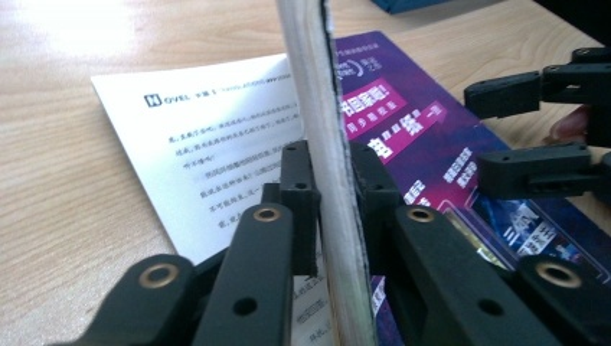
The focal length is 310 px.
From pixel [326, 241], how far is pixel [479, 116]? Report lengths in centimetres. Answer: Close to 16.4 centimeters.
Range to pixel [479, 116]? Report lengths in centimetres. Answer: Looks like 19.7 centimeters.
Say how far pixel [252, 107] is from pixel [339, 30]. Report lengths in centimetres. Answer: Around 10.8 centimeters.
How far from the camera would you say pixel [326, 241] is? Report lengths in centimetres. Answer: 8.3 centimeters from the camera.
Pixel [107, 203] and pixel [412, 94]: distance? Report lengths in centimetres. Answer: ~16.4 centimeters
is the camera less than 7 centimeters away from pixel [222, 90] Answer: No.
